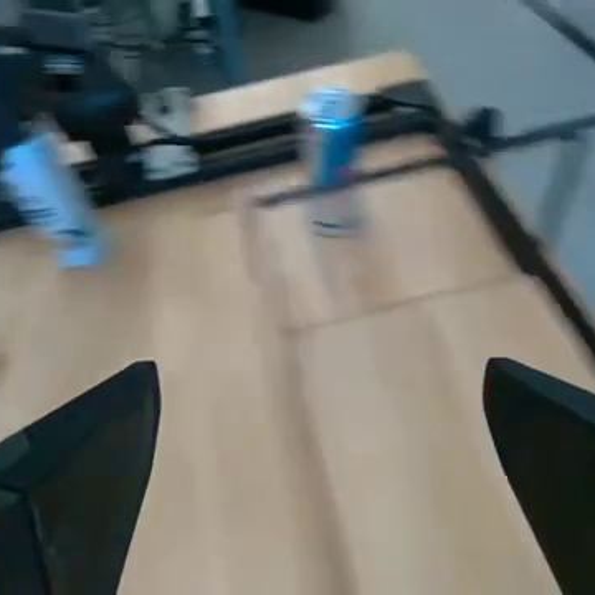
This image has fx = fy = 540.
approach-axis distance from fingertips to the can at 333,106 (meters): 0.39
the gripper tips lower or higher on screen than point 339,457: higher
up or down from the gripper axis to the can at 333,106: up
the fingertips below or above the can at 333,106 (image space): below
